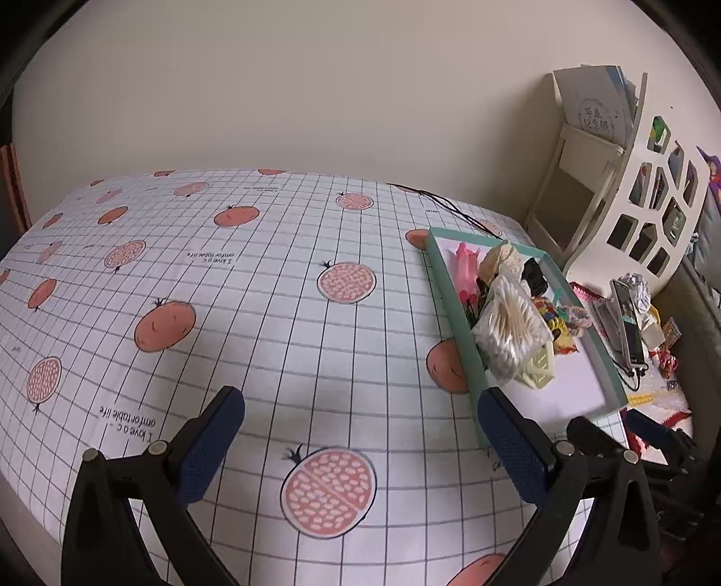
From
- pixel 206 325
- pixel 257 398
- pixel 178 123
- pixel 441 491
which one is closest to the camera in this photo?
pixel 441 491

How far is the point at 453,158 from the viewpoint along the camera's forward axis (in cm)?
54.3

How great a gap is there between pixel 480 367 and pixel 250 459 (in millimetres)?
194

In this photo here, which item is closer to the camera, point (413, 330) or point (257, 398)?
point (257, 398)

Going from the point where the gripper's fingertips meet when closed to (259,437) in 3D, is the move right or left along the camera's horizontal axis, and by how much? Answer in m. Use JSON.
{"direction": "left", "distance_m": 0.072}

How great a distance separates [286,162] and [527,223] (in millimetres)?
632

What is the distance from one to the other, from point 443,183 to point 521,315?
48.8 cm

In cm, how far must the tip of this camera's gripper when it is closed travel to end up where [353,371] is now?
10.1

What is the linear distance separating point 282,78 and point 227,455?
0.658m

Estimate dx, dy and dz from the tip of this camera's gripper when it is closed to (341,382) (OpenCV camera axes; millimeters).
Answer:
(-14, 24, 91)

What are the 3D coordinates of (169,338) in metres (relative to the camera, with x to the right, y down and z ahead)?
(-0.178, 0.027, 0.215)

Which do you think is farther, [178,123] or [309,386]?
[178,123]

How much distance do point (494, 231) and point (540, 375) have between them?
1.153 feet

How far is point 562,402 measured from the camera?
229 mm

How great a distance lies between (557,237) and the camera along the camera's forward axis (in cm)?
62.2

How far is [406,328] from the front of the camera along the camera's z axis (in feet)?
0.894

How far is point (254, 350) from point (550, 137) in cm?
75.6

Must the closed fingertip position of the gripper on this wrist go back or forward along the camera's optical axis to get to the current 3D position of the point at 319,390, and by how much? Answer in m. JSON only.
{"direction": "forward", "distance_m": 0.082}

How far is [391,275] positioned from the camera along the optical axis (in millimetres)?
326

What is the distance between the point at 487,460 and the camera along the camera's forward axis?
0.611ft

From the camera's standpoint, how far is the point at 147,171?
54.5 centimetres

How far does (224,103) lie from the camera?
0.450m

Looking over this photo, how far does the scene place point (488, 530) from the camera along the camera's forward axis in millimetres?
143

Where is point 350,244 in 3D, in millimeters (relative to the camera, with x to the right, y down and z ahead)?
(-11, -87, 358)

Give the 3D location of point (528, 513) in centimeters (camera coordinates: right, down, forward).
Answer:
(14.2, 17.0, 15.1)

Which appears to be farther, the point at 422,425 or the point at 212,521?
the point at 422,425

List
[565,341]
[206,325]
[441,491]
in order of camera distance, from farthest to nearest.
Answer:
[565,341] → [206,325] → [441,491]
